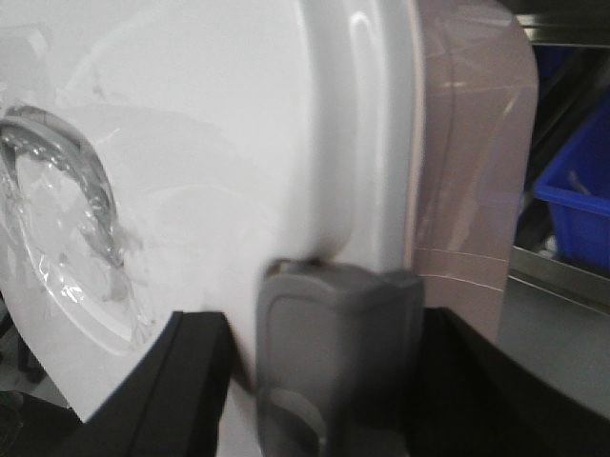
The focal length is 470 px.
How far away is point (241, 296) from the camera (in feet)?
0.350

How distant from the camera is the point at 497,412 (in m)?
0.073

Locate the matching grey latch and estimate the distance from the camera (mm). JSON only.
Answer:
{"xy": [339, 344], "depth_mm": 81}

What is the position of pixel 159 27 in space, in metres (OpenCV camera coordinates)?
(-0.031, -0.040, 0.102)

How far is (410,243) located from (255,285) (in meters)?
0.034

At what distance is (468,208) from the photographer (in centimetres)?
11.6

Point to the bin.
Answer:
(583, 173)

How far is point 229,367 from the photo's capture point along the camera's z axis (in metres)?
0.104

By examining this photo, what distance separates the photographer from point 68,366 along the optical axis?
0.765ft

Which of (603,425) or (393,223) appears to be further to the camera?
(393,223)

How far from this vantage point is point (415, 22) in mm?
82

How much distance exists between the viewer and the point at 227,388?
10.3cm

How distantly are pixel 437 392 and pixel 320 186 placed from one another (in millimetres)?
42

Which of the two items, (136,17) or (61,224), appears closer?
(136,17)

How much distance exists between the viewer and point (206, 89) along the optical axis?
0.099m

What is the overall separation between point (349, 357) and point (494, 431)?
0.080 ft

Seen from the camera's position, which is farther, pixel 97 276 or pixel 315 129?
pixel 97 276

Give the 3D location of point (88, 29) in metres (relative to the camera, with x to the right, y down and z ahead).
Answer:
(-0.054, -0.046, 0.120)
